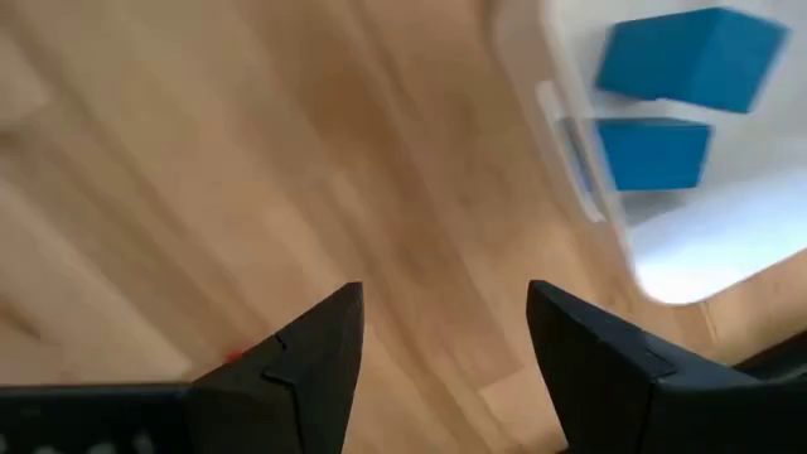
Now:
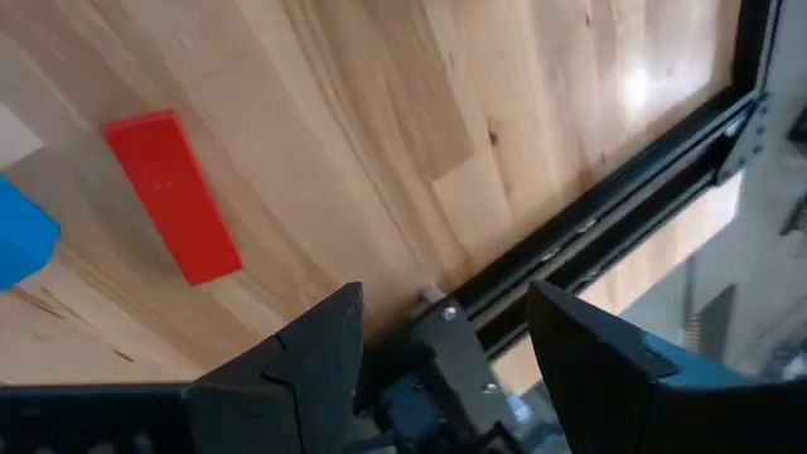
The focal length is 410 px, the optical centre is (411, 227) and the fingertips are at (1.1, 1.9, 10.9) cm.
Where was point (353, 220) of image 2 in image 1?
[403, 416]
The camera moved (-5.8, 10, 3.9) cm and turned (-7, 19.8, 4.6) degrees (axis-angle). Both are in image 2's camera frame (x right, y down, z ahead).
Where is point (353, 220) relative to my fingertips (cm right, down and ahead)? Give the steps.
In image 1: (403, 416)
Lens distortion: small
With the camera's turn undone = (403, 416) rotated by (7, -19.8, -4.6) degrees = (272, 373)
Shift in y = 373 - 220 = 153 px
Pixels from centre = 373 - 227 = 146 px
Depth = (focal length * move down - pixels from centre * move ahead) / shift = (410 * 10 - 146 * 3.9) / 153 = (4100 - 569.4) / 153 = 3530.6 / 153 = 23.1 cm
Right of the camera = (x - centre x) * depth / focal length = (353 - 411) * 23.1 / 410 = -3.3 cm
Down from the camera = (y - centre y) * depth / focal length = (220 - 227) * 23.1 / 410 = -0.4 cm
Offset = (right, down, depth) - fingertips = (-3.3, -0.4, 23.1) - (1.1, 1.9, 10.9) = (-4.4, -2.3, 12.2) cm
Between the fingers? no
